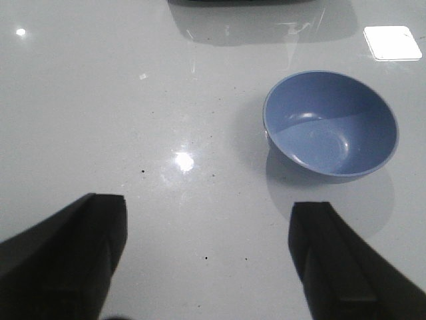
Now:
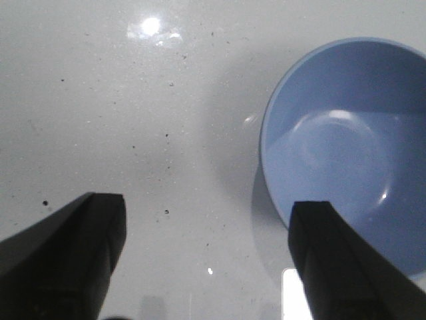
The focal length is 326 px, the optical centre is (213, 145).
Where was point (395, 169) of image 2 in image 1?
[354, 145]
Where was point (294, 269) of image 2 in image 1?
hidden
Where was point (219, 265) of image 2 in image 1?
[248, 205]
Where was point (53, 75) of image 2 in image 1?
[148, 110]
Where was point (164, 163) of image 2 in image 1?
[210, 150]
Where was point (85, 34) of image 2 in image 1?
[165, 91]
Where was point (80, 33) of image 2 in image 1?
[162, 91]
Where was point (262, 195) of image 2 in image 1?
[272, 166]
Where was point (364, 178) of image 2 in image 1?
[337, 155]
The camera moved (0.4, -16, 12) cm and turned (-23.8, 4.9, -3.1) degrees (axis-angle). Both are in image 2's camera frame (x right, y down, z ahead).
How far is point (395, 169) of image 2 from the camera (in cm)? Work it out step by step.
In image 1: (354, 145)
Lens distortion: small
With the camera's turn undone = (354, 145) rotated by (23.8, -4.9, 3.1) degrees = (336, 11)
Parallax in y = 11 - 169 = -158 px
Pixels from centre = 11 - 145 = -134 px
Depth = (focal length * move down - pixels from centre * move ahead) / parallax = (326 * (-16) - (-134) * 12) / (-158) = (-5216 - (-1608)) / (-158) = -3608 / (-158) = 22.8 cm
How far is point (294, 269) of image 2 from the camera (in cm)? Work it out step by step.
In image 1: hidden, so can't triangulate
Estimated depth ≈ 22.4 cm
